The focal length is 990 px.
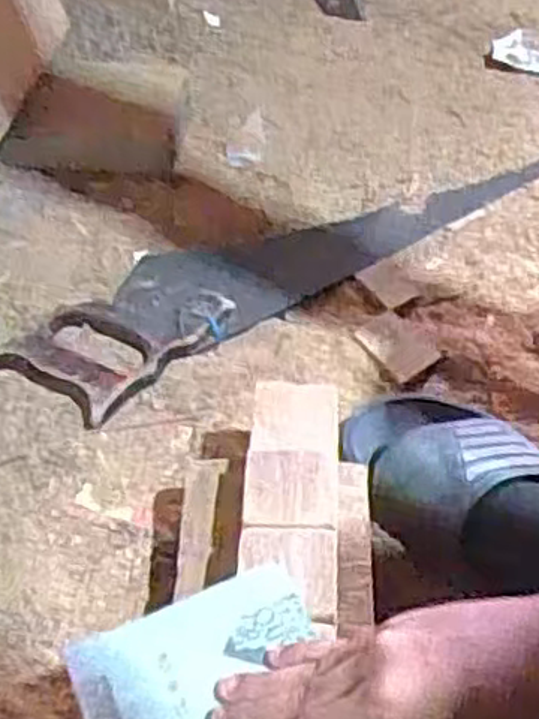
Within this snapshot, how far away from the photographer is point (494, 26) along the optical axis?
1.002 m

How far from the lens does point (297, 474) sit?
0.560m

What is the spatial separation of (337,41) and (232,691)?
0.718 metres

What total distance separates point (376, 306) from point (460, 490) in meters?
0.227

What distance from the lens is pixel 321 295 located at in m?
0.783

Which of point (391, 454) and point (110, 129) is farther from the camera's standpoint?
point (110, 129)

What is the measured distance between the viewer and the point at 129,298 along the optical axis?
75.1cm

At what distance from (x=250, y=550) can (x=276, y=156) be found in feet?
1.500

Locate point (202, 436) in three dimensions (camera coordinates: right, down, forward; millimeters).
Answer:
(-47, 55, 711)

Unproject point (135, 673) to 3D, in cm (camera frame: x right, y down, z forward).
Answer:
(-6.2, 14.7, 47.0)

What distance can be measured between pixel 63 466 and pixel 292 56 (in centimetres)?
49.7

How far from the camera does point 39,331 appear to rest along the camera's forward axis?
74.0cm

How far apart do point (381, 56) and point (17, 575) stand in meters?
0.613

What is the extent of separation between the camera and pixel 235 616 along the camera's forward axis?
487mm

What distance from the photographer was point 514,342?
746mm

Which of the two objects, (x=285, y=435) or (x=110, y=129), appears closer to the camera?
(x=285, y=435)

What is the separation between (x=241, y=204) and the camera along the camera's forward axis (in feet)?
2.779

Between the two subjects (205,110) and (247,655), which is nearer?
(247,655)

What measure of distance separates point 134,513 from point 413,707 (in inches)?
12.43

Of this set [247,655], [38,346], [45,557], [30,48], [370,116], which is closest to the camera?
[247,655]

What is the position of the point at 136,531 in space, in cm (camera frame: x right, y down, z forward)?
(-8.6, 11.2, 65.6)

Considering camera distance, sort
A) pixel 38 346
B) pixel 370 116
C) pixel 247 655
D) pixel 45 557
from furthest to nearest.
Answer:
pixel 370 116
pixel 38 346
pixel 45 557
pixel 247 655

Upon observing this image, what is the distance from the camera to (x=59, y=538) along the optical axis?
25.93 inches
